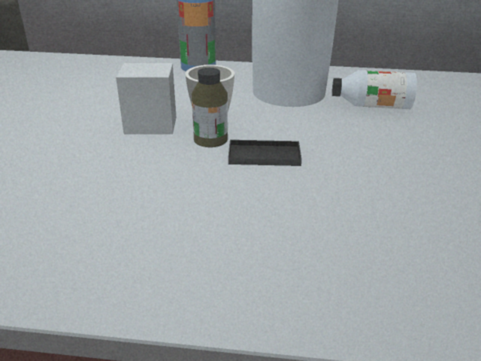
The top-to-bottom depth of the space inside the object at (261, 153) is 8 millimeters.
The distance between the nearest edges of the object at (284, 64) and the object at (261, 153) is 136 millimeters.
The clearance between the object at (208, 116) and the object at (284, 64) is 129 millimeters.
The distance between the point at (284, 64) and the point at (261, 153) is 176 millimeters.
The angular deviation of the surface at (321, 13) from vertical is 1 deg.
